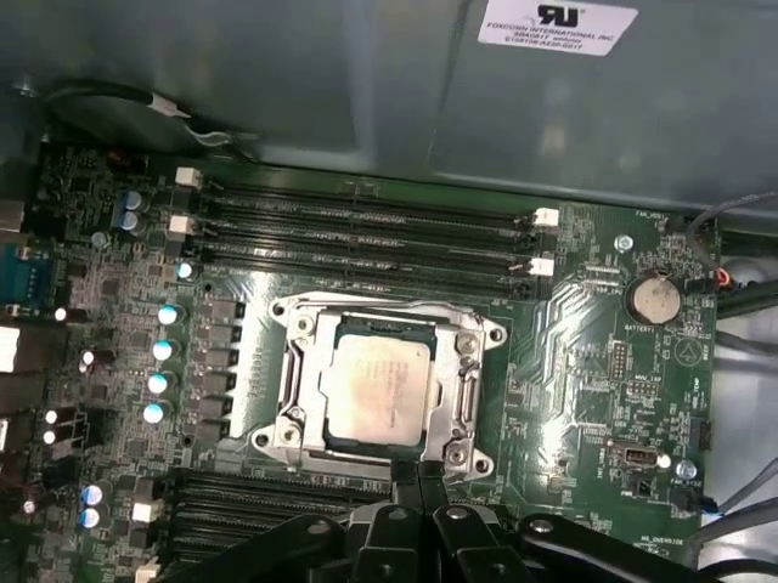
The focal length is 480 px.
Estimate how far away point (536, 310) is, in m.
0.21
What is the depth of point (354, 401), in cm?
19.8
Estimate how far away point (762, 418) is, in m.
0.22
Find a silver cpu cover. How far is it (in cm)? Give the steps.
Pixel: (398, 394)
Edges: (282, 377), (478, 397)
Apparent span = √((478 − 282)² + (397 − 377)²) = 197 px
Real span ≈ 8.2 cm
Distance = focal length × real span ÷ apparent span = 480 × 8.2 ÷ 197 = 20.0 cm
